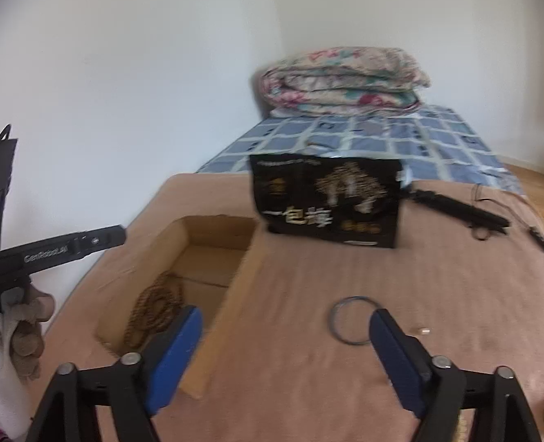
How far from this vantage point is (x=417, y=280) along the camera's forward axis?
30.3 centimetres

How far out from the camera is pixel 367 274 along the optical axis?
1.090 ft

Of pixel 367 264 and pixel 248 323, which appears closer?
pixel 248 323

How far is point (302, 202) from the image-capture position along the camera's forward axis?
1.271 feet

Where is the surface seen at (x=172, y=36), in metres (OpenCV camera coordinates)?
(-0.313, -0.582, 0.586)

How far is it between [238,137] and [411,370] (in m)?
1.07

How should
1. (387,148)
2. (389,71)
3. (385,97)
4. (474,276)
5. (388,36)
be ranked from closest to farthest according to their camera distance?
(474,276)
(387,148)
(389,71)
(385,97)
(388,36)

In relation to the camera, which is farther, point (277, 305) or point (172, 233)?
point (172, 233)

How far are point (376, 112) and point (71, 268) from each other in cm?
119.8

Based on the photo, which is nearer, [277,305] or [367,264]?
[277,305]

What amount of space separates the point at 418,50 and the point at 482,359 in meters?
1.55

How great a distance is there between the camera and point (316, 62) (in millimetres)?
902

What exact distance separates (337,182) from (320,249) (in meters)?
0.11

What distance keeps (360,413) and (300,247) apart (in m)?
0.27

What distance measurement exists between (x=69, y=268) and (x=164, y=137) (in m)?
0.44

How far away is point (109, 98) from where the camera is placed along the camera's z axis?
0.47m

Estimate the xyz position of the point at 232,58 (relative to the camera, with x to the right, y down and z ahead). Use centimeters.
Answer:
(-17.1, -68.0, 88.4)

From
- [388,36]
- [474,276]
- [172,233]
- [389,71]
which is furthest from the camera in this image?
[388,36]

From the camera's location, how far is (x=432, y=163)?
22.89 inches

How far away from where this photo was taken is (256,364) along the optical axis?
256 millimetres

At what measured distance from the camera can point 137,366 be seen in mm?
65

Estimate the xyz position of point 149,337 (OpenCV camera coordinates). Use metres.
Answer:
(-0.173, 0.159, 0.296)

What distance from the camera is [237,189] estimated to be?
59.1cm
